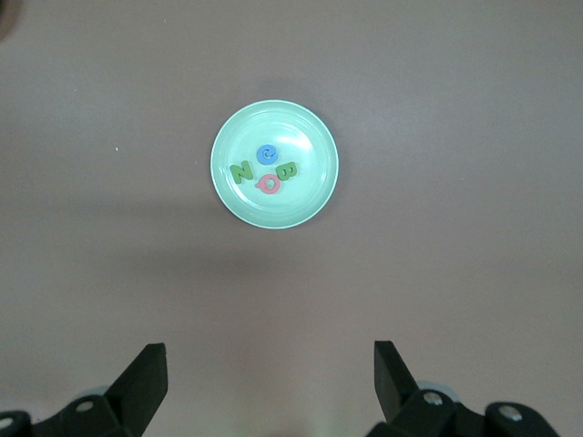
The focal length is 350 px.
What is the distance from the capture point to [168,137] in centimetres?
56.4

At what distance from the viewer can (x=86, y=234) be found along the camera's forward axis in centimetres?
59.3

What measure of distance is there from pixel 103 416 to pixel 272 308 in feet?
1.711

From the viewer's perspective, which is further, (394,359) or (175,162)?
(175,162)

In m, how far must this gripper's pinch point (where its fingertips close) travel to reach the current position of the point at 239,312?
0.468

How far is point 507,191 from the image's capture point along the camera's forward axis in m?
0.570

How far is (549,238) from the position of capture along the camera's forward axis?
58.3 cm

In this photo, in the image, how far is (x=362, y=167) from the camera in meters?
0.567

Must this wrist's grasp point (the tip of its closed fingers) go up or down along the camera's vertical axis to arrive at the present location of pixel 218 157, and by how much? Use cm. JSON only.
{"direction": "up", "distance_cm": 15.6}

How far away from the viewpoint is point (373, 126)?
556 mm

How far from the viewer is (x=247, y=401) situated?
0.644m

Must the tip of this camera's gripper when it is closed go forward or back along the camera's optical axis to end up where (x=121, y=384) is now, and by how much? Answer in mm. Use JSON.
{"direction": "back", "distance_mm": 48}

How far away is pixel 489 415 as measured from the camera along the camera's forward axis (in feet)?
0.313

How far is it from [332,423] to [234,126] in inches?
22.00

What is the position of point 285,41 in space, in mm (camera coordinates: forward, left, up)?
(536, 12, 273)

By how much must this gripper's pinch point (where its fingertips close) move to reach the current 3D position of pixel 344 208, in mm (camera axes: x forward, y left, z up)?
(416, -95, 78)

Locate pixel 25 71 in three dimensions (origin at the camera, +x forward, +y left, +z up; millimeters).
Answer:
(549, 421, 233)

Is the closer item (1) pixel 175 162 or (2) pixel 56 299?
(1) pixel 175 162

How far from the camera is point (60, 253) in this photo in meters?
0.600

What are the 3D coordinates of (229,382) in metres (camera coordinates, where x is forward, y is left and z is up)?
(0.637, 0.117, -0.296)

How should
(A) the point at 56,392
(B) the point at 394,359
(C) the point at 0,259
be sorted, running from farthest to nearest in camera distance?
(A) the point at 56,392, (C) the point at 0,259, (B) the point at 394,359

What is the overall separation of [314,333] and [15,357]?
0.544 meters

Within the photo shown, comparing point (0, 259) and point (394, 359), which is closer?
point (394, 359)

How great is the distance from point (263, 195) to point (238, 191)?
0.041 meters

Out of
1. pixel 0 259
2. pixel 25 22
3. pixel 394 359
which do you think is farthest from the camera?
pixel 0 259

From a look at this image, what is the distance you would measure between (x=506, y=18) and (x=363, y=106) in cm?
24.6

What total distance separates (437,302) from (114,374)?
0.593 meters
